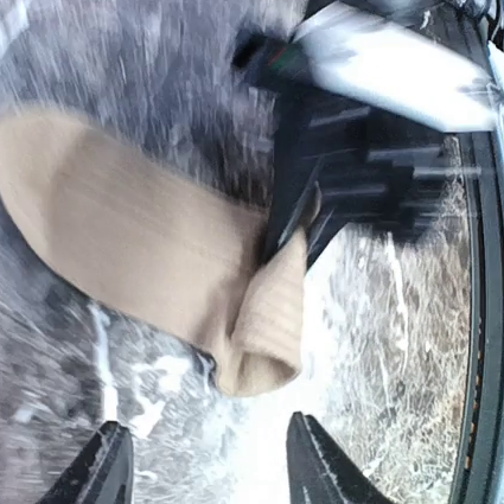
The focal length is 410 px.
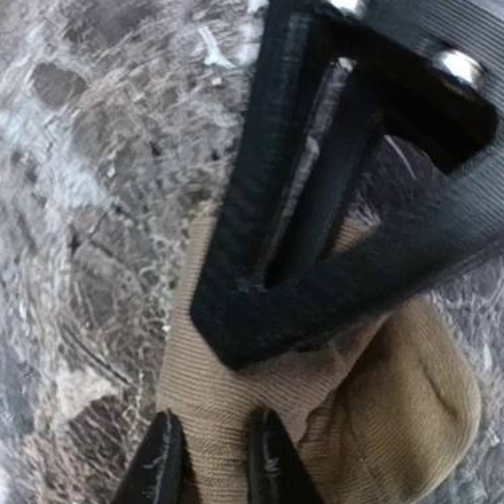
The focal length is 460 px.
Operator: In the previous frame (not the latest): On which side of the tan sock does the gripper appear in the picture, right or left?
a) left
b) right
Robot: b)
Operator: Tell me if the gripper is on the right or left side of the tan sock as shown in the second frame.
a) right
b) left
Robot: b)
